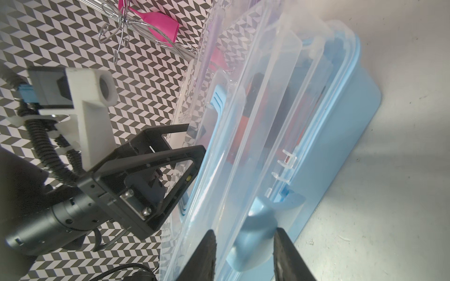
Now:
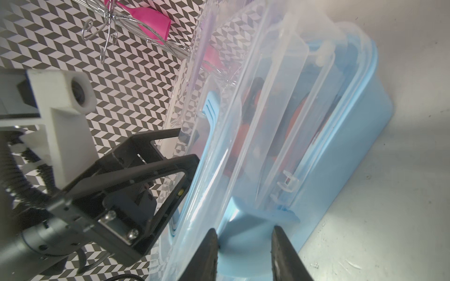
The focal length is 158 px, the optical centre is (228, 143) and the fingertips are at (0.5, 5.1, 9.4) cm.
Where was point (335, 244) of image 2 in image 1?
[328, 222]
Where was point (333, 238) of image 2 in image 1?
[327, 217]
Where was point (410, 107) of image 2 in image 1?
[395, 95]
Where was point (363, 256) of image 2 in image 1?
[352, 229]
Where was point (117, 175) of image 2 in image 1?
[136, 159]
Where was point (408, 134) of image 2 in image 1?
[392, 119]
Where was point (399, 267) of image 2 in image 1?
[382, 235]
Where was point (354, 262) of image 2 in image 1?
[344, 236]
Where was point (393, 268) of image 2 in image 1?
[377, 238]
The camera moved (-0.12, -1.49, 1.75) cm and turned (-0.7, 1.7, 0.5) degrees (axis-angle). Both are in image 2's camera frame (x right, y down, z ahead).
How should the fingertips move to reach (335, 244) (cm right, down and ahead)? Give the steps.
In image 1: (328, 222)
Lens distortion: small
With the camera's turn undone = (328, 222) rotated by (0.7, -1.7, -0.5) degrees = (322, 217)
Disparity in y = 217 - 244 = -27 px
Pixels from centre = 217 - 143 = 74 px
Depth = (focal length * move down - pixels from centre * move ahead) / disparity = (158 * (-1.49) - 74 * 1.75) / (-27) = (-235.42 - 129.5) / (-27) = -364.92 / (-27) = 13.5 cm
Right of the camera ~ 9.1 cm
Down from the camera ~ 8.1 cm
From the fingertips = (right, down, depth) - fingertips = (9.1, 8.1, 13.5) - (0.5, 5.1, 9.4) = (8.6, 3.0, 4.1) cm
Between the fingers? no
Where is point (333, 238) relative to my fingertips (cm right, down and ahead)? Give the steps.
In image 1: (327, 217)
Lens distortion: small
With the camera's turn undone = (327, 217) rotated by (0.7, -1.7, -0.5) degrees = (321, 213)
Disparity in y = 213 - 238 = -25 px
Pixels from centre = 213 - 143 = 70 px
Depth = (focal length * move down - pixels from centre * move ahead) / disparity = (158 * (-1.49) - 70 * 1.75) / (-25) = (-235.42 - 122.5) / (-25) = -357.92 / (-25) = 14.3 cm
Right of the camera ~ 9.5 cm
Down from the camera ~ 8.1 cm
From the fingertips = (right, down, depth) - fingertips = (9.5, 8.1, 14.3) - (0.5, 5.1, 9.4) = (9.0, 3.0, 4.9) cm
Between the fingers? no
